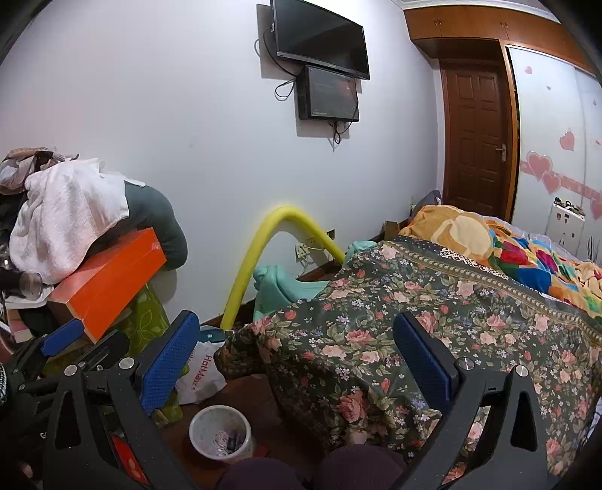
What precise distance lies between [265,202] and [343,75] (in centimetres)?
86.3

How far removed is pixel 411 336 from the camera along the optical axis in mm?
93

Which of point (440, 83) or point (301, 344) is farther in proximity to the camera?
point (440, 83)

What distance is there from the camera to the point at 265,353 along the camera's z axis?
0.471m

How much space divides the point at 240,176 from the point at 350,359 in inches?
34.10

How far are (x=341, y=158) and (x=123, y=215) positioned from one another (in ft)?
4.069

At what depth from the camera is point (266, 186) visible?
1077mm

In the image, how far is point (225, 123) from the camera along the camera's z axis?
0.851 m

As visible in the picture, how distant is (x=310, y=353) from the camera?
15.83 inches

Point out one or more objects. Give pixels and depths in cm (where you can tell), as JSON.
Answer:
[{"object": "white shopping bag", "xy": [201, 373], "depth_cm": 75.0}, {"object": "yellow foam tube", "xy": [254, 246], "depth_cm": 109.5}, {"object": "floral bedspread", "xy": [433, 332]}, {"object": "waste bin", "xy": [220, 432], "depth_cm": 60.6}]

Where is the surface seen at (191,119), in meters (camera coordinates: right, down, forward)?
(-0.406, -0.517, 0.760)

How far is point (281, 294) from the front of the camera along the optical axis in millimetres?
985

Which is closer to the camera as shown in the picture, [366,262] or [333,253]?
[366,262]

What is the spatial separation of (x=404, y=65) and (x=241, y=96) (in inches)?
68.90

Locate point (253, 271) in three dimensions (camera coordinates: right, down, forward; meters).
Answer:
(-0.195, 0.106, 1.113)

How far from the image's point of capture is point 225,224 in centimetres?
101.0

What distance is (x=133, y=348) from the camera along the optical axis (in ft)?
1.381

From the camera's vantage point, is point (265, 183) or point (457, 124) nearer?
point (265, 183)
